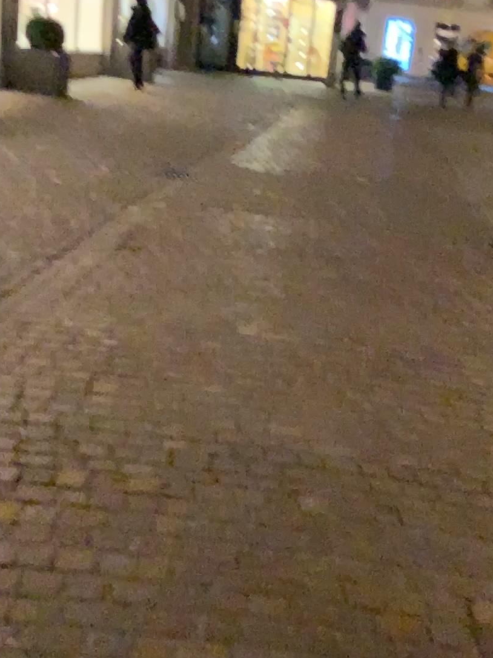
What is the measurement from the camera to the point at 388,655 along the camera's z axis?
6.86 feet

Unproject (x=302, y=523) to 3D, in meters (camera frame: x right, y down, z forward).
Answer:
(0.16, 0.54, 2.64)

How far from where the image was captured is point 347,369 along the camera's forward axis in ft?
13.2

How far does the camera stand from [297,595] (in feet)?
7.48

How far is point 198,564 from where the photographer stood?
237cm

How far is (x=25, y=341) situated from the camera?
399cm

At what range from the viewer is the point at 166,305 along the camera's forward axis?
4658mm

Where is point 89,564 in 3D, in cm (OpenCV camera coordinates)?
(-39, 58, 234)

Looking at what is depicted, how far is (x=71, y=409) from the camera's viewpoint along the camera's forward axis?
3308mm

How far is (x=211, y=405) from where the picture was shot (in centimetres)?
346

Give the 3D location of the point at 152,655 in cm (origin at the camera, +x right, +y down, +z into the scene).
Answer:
(-20, 69, 200)

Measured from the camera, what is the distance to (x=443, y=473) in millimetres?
3097
